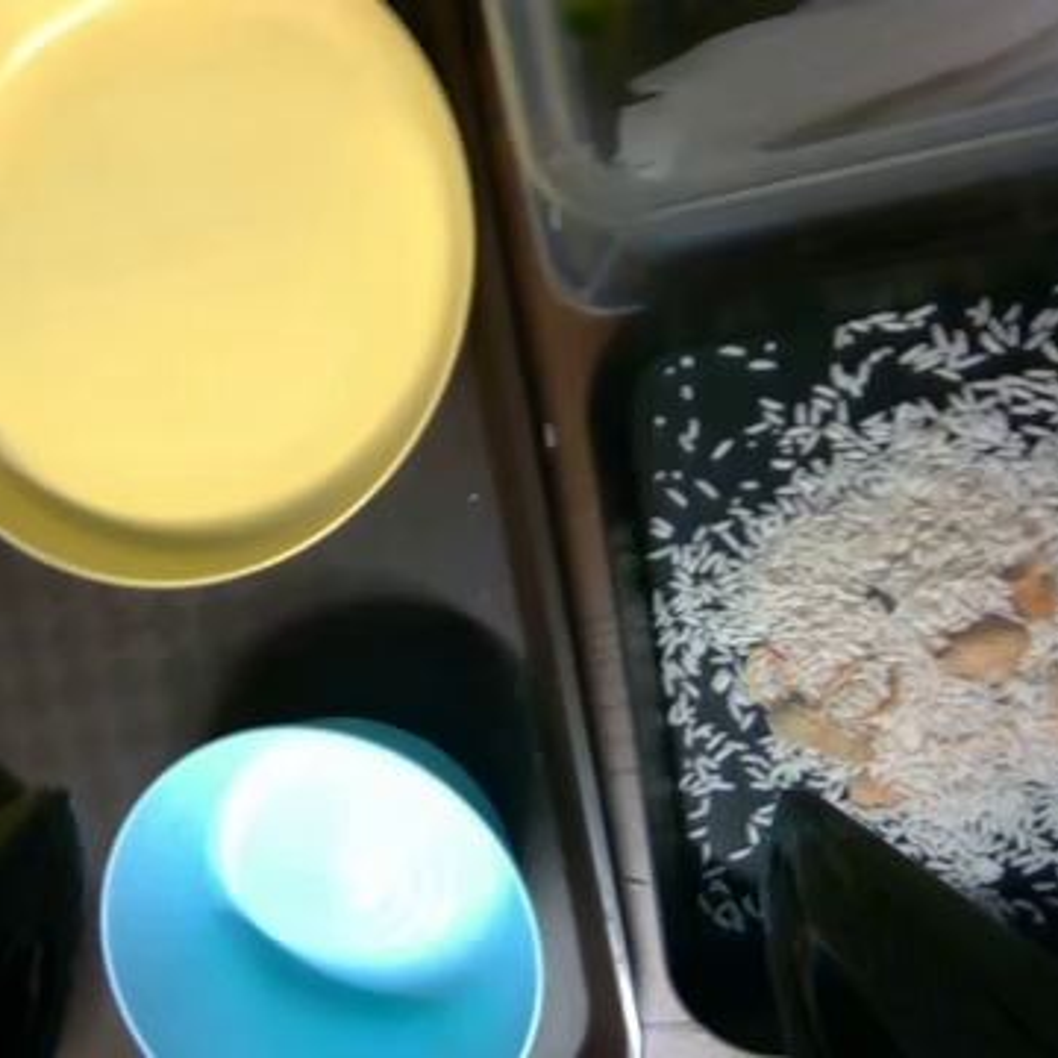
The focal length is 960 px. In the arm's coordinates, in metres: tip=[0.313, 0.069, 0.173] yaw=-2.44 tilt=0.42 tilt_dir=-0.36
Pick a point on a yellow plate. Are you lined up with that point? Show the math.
Yellow plate: pixel (168, 210)
Where the gripper would land: (550, 606)
Offset right in the picture ≈ -0.114 m
Offset up in the picture ≈ 0.115 m
Picture right, in the arm's axes = (cos(yaw), sin(yaw)) = (cos(-2.44), sin(-2.44)) = (-0.764, -0.645)
Picture up, in the arm's axes = (-sin(yaw), cos(yaw)) = (0.645, -0.764)
Move = offset right × picture right + offset up × picture up = -0.114 × (-0.764, -0.645) + 0.115 × (0.645, -0.764) = (0.161, -0.014) m
Target = tip + move = (0.313, 0.069) + (0.161, -0.014) = (0.474, 0.055) m
Distance to move = √(0.161² + (-0.014)²) = 0.162 m
Lined up (within 0.02 m)? 0.162 ≥ 0.02, so no
